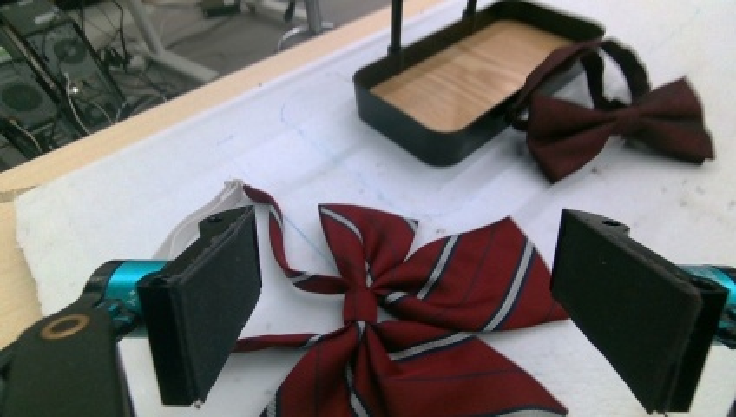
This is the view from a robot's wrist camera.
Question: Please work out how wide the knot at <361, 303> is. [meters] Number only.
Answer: 0.016

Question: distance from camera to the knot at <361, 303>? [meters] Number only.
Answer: 0.175

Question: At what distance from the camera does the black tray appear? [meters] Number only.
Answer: 0.235

